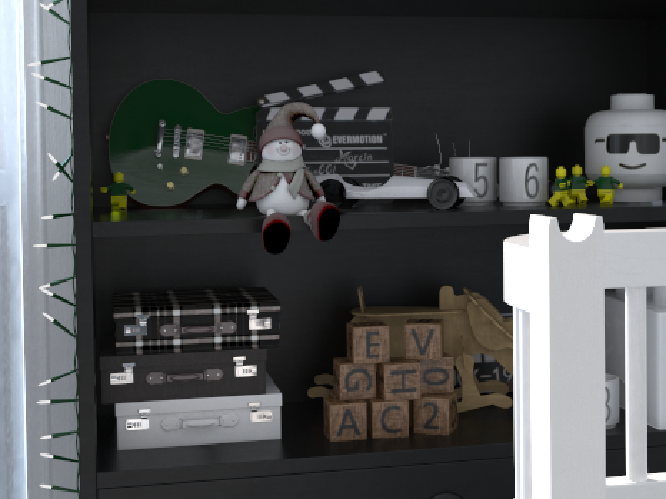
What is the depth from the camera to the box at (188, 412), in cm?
173.9
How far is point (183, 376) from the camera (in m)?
1.701
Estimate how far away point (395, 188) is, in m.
1.700
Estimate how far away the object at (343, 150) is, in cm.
185.1
